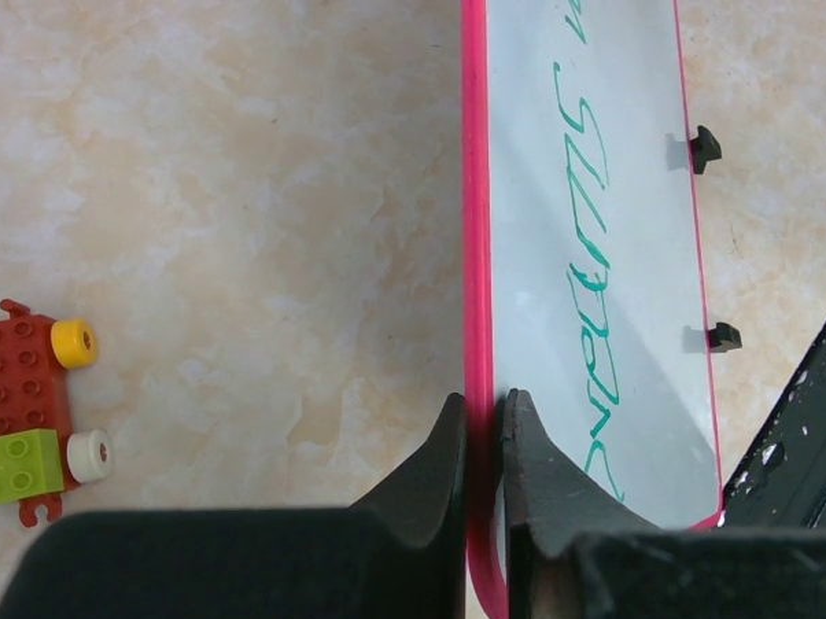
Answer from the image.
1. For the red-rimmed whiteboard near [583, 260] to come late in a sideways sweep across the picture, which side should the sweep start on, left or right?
left
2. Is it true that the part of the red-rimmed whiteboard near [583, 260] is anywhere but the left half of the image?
yes
